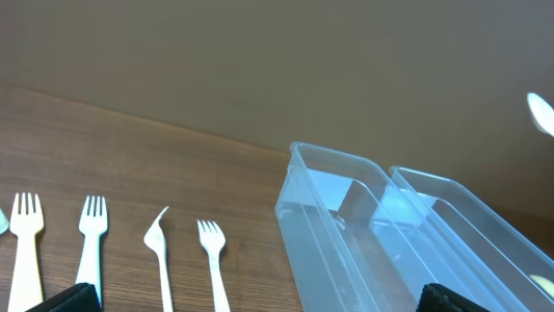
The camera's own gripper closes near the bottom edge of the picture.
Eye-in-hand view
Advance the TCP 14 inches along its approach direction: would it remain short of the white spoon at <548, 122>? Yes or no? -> No.
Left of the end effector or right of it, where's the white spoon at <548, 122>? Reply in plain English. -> I'd say right.
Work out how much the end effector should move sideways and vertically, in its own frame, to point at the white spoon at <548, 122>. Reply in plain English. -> You'd move 11.6 inches to the right and 1.0 inches down.
